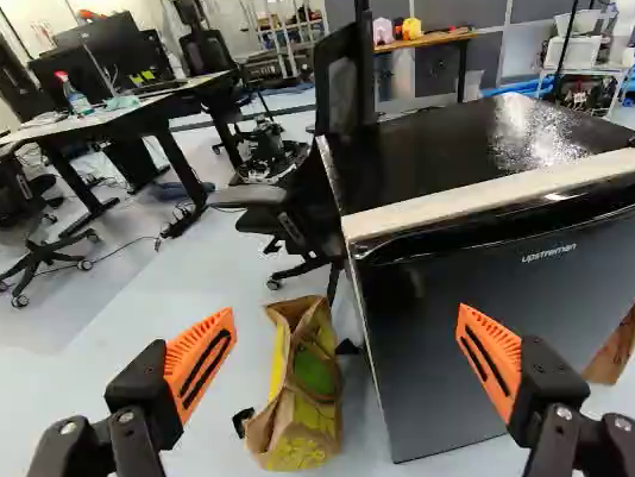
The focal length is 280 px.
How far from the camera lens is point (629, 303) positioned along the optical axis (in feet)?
1.358

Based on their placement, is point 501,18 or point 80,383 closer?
point 80,383

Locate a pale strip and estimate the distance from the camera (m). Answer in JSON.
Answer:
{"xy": [500, 196], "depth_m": 0.314}

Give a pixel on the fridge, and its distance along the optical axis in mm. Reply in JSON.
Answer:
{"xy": [429, 365], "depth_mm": 438}

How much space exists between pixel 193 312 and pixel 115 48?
65.56 inches

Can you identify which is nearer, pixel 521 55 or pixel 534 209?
pixel 534 209

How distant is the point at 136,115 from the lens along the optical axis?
1.520 metres

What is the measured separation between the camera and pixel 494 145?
1.367ft

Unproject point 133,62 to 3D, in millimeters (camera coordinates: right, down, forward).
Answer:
(-1126, -1084, 1897)

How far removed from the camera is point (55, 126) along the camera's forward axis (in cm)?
160.1

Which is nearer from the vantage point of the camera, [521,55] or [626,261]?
[626,261]

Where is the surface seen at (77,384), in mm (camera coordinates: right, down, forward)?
(-1008, 620, 1245)

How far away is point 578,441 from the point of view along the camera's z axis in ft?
0.274

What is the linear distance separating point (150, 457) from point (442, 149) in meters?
0.485

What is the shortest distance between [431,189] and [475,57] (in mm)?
3168

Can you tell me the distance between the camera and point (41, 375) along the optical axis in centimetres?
134.1

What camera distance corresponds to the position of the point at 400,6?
259.0 cm

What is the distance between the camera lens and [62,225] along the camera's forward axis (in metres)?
2.713

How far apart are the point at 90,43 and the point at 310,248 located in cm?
198.2
